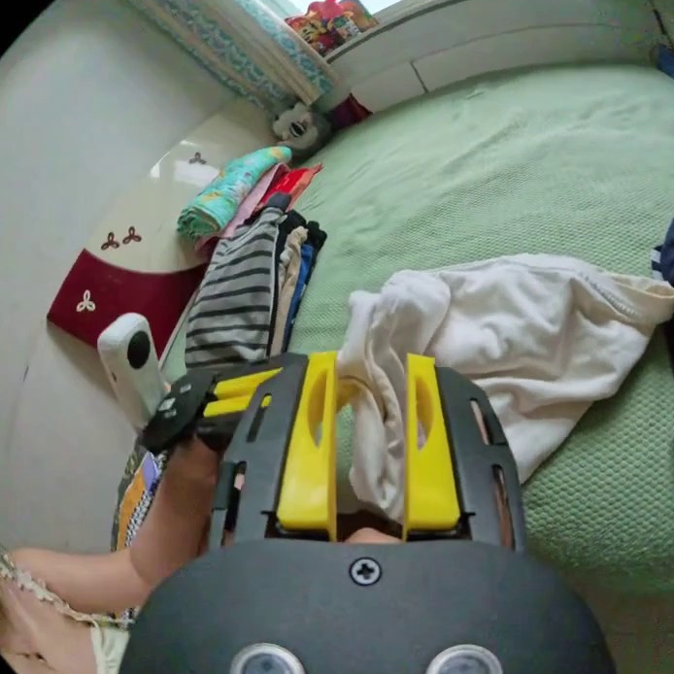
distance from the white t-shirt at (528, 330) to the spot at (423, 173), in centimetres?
Approximately 51.5 cm.
